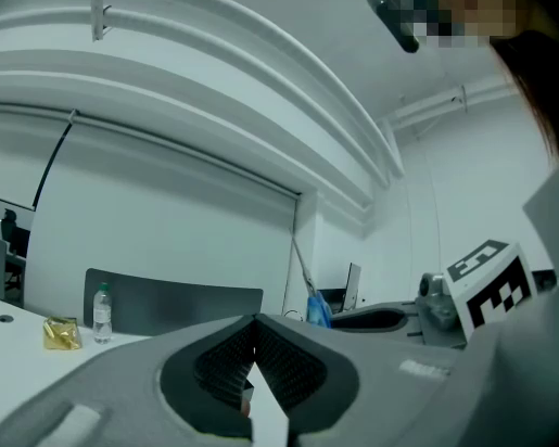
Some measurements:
Q: Estimate the distance from the camera to the point at [287, 220]. No need to be exact.
A: 56 inches
Q: Along the viewing direction, how far away is the point at [261, 357]? No need to be exact.
A: 4 inches
Q: Say whether the point at [224, 230] is located less than 20 inches from the camera that shot this. Yes or no?
A: no
Q: Give me the range from the camera to the point at [143, 238]. No need to be exact.
A: 28 inches
Q: Say the depth of the point at [232, 190]. No need to be exact.
A: 44 inches
Q: From this vantage point, how far off is the point at [220, 86]? No need to be exact.
A: 32 inches
Q: How far is the point at [313, 308] from me, looking through this camera? No need to be exact.
A: 6 inches
Q: distance the point at [287, 220] and the point at [220, 86]
No need to be exact.
A: 43 inches
